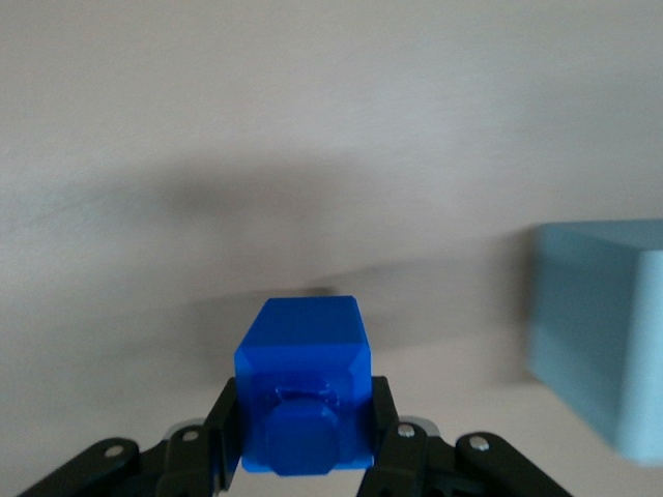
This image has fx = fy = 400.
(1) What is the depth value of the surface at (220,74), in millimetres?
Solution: 208
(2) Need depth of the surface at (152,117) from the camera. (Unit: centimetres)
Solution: 21.1
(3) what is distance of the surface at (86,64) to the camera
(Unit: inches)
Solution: 8.1
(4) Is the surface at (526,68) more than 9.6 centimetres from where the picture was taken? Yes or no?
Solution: Yes
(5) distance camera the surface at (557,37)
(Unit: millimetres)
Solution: 211
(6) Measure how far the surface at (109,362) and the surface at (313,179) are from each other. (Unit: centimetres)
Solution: 16.3
